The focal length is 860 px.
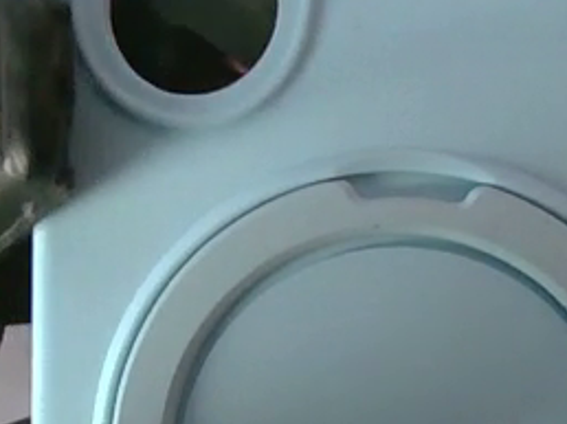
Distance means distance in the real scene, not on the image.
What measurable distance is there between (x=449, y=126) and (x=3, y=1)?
0.040 metres

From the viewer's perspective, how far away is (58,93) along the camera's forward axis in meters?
0.078

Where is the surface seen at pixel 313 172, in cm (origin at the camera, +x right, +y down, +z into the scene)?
(0.3, -0.3, 8.0)

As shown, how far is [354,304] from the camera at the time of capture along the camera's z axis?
7.9cm

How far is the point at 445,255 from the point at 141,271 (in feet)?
0.091

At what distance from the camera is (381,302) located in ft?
0.257

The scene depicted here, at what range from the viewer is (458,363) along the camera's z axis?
0.077m

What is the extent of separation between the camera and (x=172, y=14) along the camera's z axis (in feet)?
0.283

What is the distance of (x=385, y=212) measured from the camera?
77mm

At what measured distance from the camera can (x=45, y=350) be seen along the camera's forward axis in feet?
0.271

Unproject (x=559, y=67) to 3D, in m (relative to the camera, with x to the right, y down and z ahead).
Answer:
(0.024, -0.013, 0.076)

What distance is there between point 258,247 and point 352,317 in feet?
0.035

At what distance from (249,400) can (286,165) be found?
22 mm

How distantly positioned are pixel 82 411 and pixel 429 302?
0.111 feet

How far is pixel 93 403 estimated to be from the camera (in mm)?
81

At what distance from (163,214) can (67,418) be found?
2.1 cm

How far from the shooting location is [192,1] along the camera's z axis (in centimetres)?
8.7

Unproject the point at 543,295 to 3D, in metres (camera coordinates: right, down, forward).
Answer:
(0.024, 0.008, 0.076)
